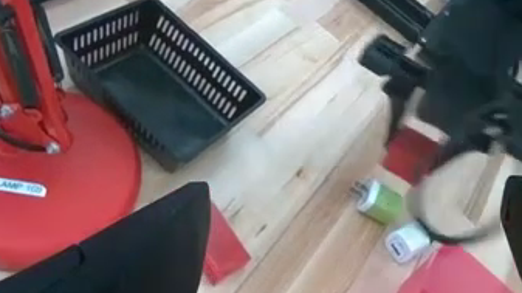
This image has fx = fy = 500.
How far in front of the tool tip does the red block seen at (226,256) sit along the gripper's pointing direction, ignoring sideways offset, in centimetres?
24.3 centimetres
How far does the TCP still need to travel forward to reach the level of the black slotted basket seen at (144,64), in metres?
0.390 metres
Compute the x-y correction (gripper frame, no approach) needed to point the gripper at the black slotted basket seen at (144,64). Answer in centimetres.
Left by 18.4 centimetres, down by 6.8 centimetres
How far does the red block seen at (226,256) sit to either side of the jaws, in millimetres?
Left by 84 millimetres
